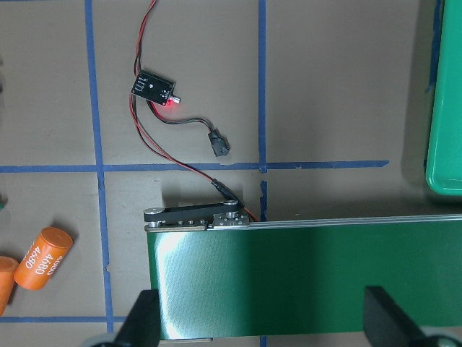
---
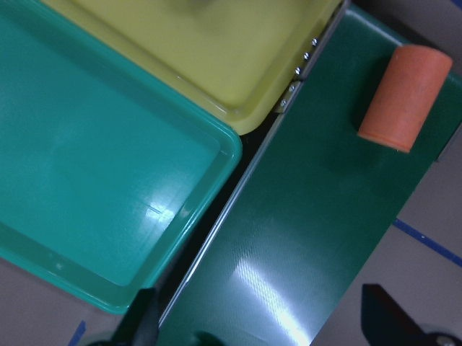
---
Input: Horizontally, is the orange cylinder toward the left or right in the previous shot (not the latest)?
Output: left
